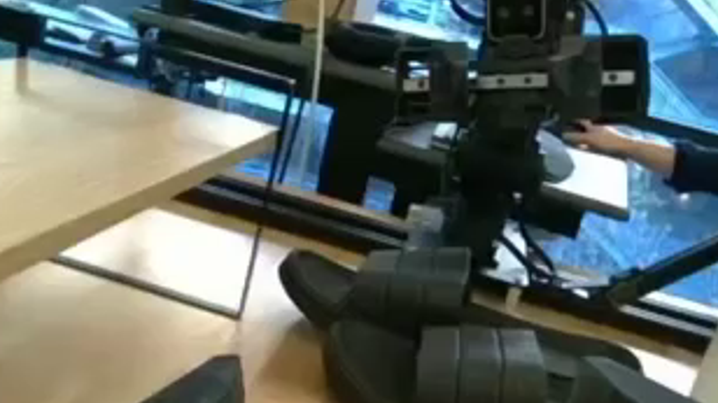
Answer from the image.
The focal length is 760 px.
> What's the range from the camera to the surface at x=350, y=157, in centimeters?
Roughly 111.8 centimeters.
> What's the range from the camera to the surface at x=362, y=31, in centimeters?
Roughly 114.6 centimeters.
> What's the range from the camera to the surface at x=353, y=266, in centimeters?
Roughly 73.3 centimeters.
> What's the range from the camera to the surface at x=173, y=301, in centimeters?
Roughly 56.5 centimeters.
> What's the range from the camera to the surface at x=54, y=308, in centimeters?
Roughly 50.7 centimeters.
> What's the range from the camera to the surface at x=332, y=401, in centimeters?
Roughly 48.0 centimeters.
